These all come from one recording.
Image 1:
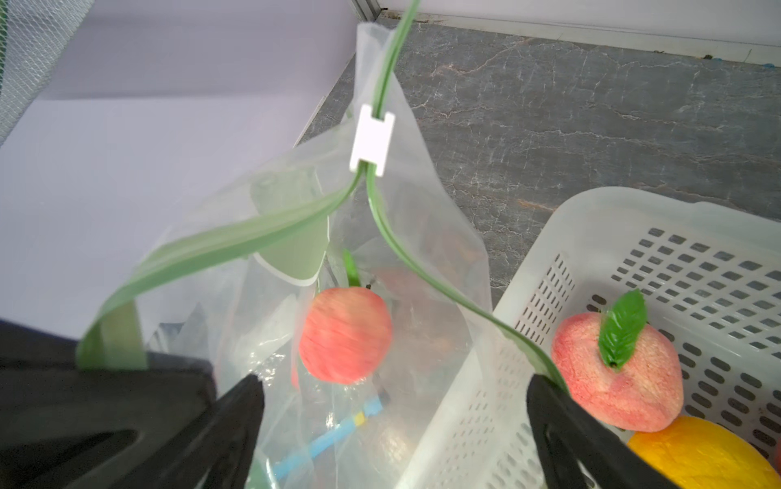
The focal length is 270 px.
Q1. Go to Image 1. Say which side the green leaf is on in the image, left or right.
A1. right

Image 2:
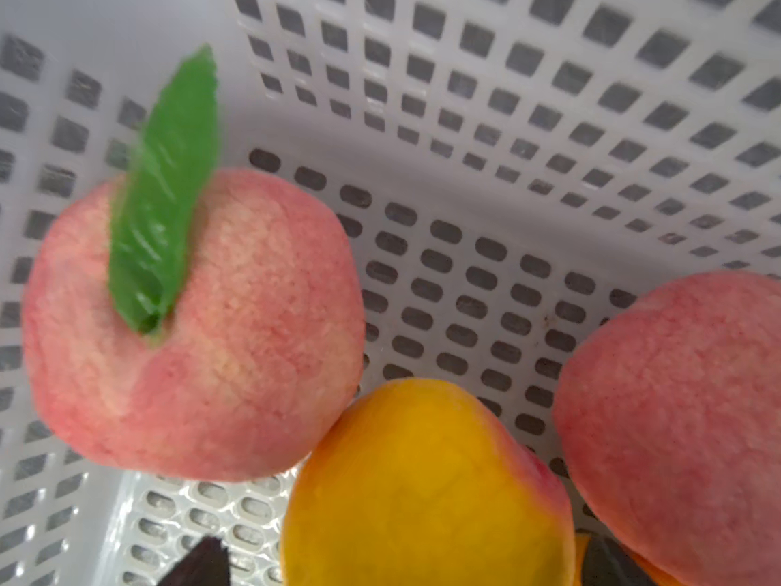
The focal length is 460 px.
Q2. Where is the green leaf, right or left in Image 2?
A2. left

